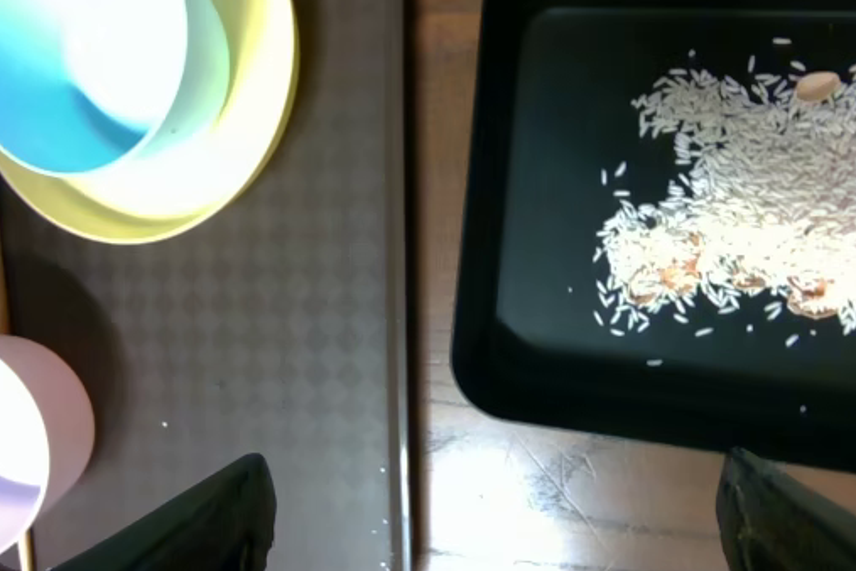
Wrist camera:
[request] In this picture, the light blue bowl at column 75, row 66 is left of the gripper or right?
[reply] Left
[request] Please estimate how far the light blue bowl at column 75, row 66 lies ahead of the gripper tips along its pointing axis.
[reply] 0.232 m
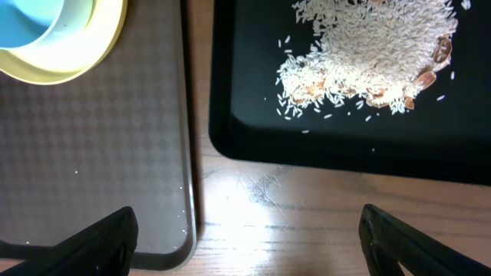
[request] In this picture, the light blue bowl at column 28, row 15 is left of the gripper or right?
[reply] Left
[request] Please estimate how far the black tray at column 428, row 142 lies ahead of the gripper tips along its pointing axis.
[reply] 0.131 m
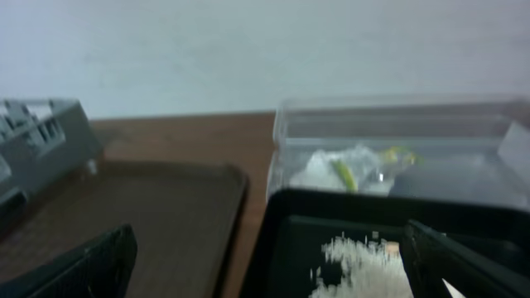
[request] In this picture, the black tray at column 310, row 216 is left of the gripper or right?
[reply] Right
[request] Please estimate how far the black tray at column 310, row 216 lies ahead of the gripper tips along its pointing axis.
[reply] 0.187 m
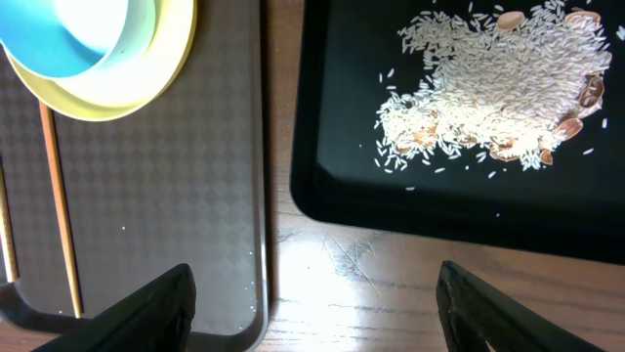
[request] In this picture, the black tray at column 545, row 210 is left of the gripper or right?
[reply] Right
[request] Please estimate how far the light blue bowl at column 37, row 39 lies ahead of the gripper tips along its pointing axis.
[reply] 0.202 m
